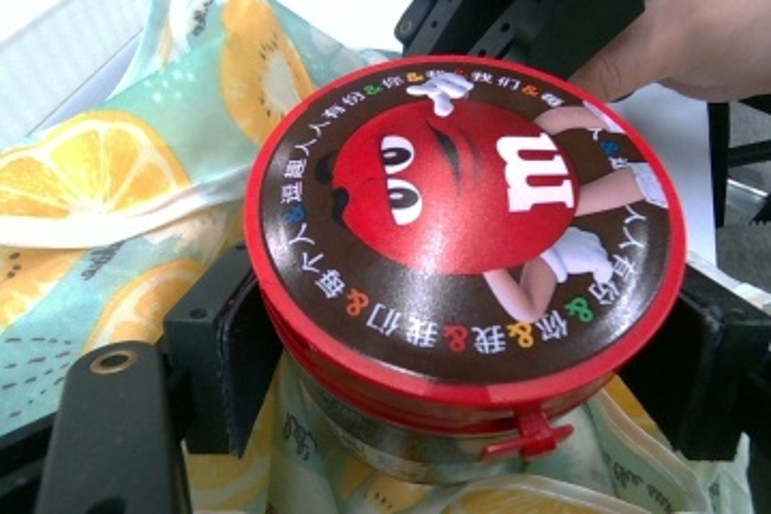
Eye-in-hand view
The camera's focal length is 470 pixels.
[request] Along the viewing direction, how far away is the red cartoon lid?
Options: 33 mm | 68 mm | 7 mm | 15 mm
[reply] 68 mm
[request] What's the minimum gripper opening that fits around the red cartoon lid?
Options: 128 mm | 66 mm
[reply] 66 mm
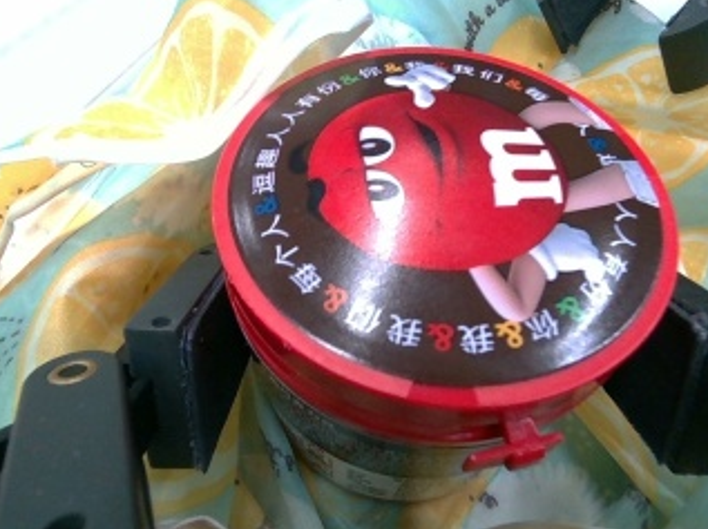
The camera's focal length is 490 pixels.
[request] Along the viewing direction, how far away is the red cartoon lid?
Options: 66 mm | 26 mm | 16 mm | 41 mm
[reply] 66 mm
